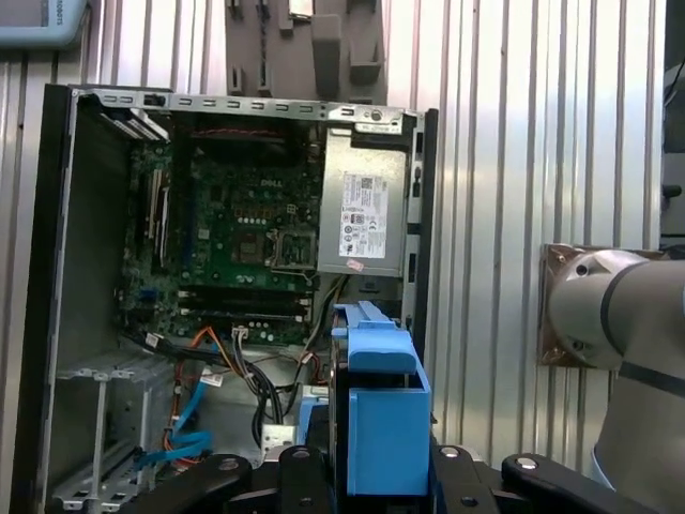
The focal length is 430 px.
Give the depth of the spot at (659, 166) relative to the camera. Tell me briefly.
56.6 cm, roughly.
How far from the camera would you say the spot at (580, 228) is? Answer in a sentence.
The depth is 56.1 cm.
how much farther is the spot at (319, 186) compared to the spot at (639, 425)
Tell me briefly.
18.3 cm, approximately.
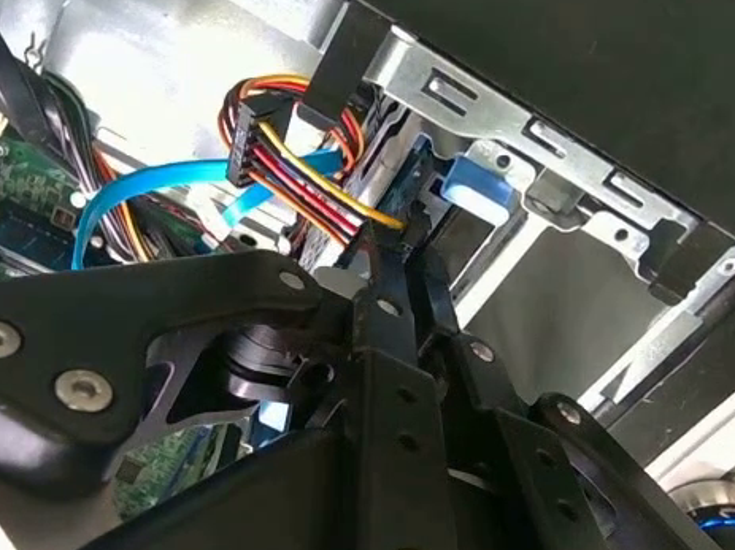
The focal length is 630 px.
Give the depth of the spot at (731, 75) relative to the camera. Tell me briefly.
12.4 cm, roughly.
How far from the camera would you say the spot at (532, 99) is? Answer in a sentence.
The depth is 12.6 cm.
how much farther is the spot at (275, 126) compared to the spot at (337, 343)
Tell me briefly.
4.0 cm, approximately.
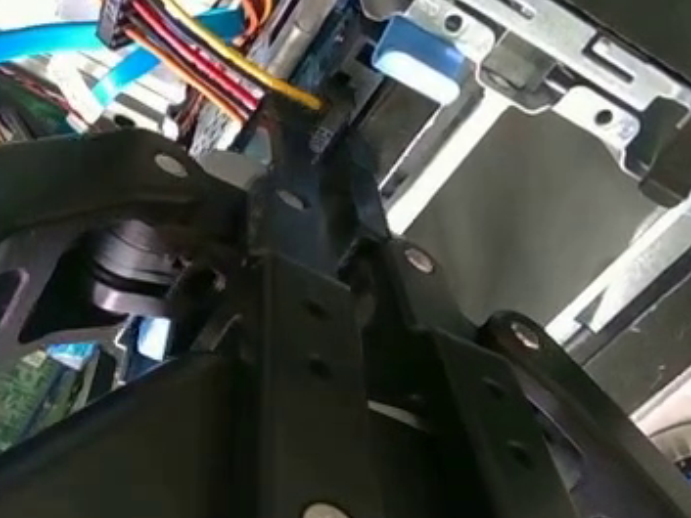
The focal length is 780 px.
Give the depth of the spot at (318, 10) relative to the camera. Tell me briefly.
15.7 cm, roughly.
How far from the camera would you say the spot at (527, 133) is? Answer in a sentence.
The depth is 26.0 cm.
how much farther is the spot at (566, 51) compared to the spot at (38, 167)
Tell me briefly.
4.3 cm, approximately.
